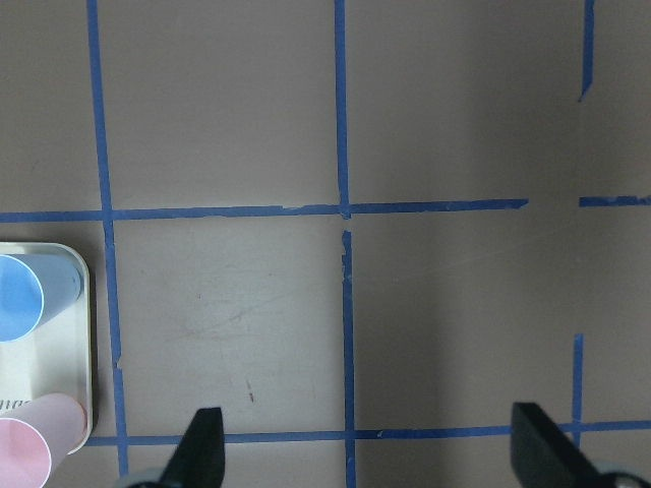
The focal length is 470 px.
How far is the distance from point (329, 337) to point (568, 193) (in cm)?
28.3

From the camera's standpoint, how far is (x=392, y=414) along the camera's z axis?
1.633 ft

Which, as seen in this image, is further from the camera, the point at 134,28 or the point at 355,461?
the point at 355,461

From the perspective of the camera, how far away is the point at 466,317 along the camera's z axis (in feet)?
1.601

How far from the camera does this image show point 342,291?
48.5 cm

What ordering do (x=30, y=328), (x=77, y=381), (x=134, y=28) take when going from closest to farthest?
(x=30, y=328) → (x=134, y=28) → (x=77, y=381)

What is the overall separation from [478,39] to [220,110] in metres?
0.263

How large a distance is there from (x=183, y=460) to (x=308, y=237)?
1.213 feet

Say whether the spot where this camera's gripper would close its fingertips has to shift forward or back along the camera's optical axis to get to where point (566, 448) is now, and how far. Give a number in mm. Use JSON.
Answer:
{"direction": "back", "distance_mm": 43}

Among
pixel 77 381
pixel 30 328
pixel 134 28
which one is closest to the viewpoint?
pixel 30 328

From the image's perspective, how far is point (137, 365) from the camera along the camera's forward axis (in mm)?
492

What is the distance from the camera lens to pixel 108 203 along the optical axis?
475mm

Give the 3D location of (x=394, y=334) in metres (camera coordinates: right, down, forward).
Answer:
(0.068, 0.093, 0.489)

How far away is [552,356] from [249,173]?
0.366 metres

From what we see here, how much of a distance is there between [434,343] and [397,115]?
0.773 feet

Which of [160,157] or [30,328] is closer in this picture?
[30,328]

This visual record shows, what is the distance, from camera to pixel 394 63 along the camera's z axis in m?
0.463

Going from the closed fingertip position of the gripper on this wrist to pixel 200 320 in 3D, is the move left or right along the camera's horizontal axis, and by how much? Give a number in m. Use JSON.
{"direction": "left", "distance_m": 0.144}

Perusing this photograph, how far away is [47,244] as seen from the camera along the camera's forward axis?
472 mm

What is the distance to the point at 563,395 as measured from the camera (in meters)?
0.497

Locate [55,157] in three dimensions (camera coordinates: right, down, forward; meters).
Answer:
(-0.273, -0.089, 0.470)

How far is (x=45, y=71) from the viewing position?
1.515ft

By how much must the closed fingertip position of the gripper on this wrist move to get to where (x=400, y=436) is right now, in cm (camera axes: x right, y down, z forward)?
(6.4, 14.5, 33.9)

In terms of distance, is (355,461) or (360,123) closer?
(360,123)

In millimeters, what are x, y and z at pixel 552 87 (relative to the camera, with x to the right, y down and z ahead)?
(222, -157, 467)

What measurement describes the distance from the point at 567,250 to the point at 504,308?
8.7 centimetres

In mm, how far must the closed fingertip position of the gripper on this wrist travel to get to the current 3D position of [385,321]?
332
